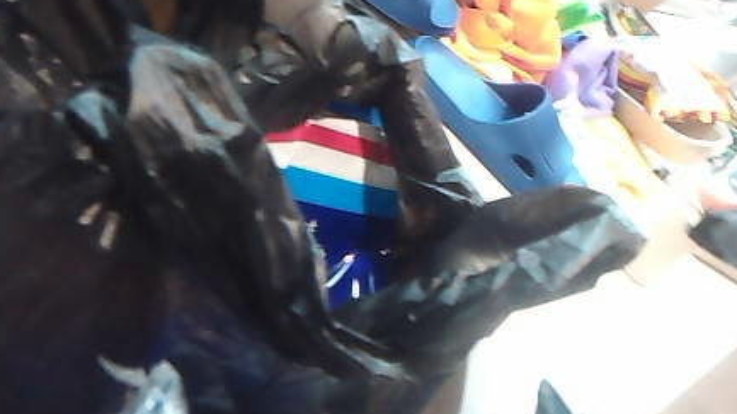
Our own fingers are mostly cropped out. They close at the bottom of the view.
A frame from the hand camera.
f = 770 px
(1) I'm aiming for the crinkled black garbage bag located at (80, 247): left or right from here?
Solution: left
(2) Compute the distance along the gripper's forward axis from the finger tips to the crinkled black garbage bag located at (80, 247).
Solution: 35 millimetres
